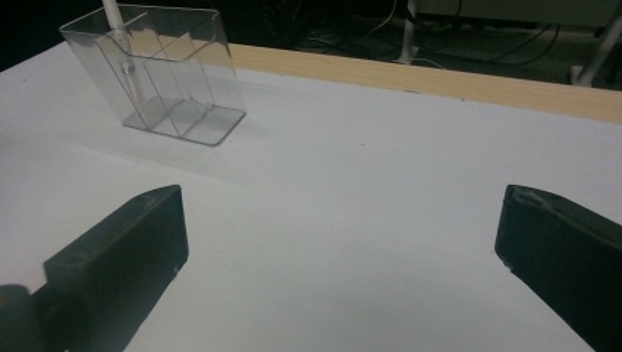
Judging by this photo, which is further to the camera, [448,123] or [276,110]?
[276,110]

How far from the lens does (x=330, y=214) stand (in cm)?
23.2

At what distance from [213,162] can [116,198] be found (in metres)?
0.083

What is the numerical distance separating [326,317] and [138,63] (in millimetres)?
237

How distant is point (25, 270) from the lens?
22.2cm

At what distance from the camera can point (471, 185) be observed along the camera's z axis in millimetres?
239

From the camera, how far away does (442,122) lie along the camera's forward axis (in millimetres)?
290

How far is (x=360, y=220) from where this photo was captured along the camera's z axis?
226mm

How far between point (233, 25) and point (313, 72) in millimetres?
1340

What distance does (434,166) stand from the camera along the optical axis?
0.255m

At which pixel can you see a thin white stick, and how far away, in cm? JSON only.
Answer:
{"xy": [116, 24], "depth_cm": 28.0}

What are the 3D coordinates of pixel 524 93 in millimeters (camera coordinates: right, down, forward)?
(225, -87, 332)

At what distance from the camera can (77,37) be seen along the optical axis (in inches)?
10.26

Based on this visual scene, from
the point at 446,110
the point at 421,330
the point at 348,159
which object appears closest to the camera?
the point at 421,330

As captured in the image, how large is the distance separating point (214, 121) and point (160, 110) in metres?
0.049

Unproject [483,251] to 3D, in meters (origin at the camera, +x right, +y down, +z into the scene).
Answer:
(0.110, 0.049, 0.202)

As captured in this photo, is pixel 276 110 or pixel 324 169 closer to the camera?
pixel 324 169

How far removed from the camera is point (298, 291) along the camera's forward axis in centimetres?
19.5
